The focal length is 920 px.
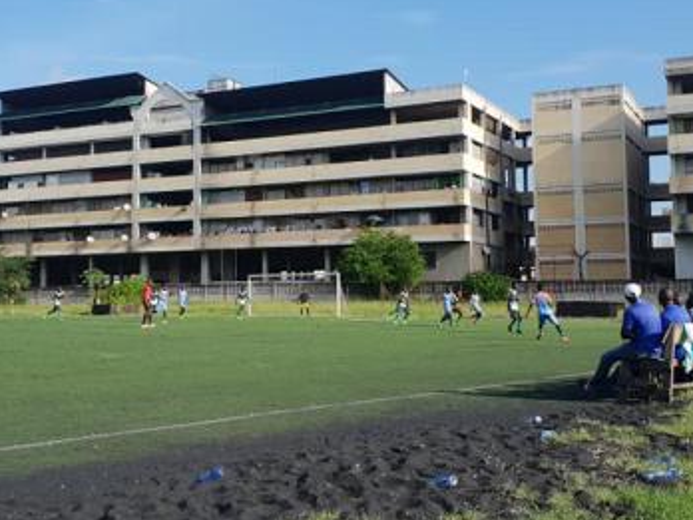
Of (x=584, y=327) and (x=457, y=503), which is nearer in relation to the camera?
(x=457, y=503)

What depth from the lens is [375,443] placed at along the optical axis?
28.3ft

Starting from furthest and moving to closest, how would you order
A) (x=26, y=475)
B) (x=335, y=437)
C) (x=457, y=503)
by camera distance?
(x=335, y=437) > (x=26, y=475) > (x=457, y=503)

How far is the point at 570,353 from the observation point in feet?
70.0

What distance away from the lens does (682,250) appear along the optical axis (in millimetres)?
66518

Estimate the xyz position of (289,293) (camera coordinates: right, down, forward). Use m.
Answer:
(-3.93, 2.31, 63.41)

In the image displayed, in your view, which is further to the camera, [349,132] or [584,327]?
[349,132]

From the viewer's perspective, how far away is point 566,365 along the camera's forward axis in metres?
17.9

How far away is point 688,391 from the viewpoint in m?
12.2

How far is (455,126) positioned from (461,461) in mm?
67443

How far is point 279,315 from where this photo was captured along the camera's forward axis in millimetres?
52446

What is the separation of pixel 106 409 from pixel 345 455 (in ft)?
15.5

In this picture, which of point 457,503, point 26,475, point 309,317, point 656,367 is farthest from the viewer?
point 309,317

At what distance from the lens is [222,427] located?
33.1 feet

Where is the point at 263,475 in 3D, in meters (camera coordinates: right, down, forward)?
(-0.63, 1.63, 7.08)

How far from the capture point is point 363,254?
6729 cm

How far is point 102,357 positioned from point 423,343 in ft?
29.0

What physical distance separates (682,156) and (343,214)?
86.6 feet

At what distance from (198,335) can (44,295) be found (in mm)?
51170

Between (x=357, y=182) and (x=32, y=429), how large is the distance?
6854 cm

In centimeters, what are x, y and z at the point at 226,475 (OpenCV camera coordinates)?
(-93, 165, 714)

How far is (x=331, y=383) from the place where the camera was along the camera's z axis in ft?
48.0

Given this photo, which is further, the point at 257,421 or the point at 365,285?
the point at 365,285
